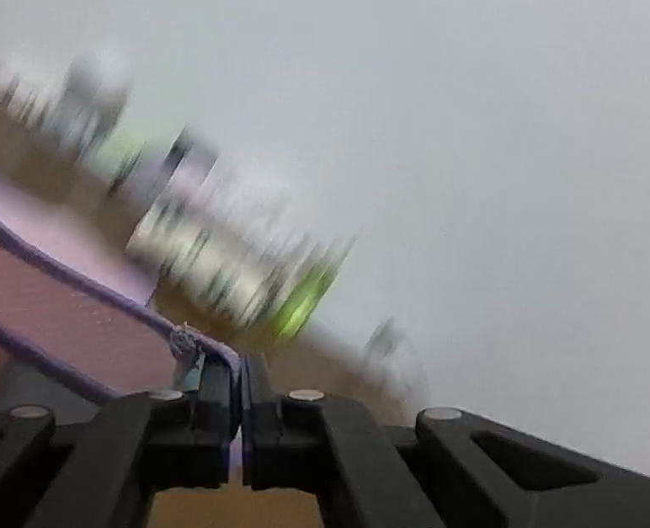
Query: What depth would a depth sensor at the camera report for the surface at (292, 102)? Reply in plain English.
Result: 806 millimeters or so.
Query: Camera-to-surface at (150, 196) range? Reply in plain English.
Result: The camera is 752 millimeters from the surface at (150, 196).
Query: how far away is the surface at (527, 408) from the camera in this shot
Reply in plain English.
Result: It's 919 millimeters away.
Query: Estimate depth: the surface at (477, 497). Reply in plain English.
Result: Looks like 73 millimeters.
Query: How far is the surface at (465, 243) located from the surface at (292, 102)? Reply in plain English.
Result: 302 millimeters or so.
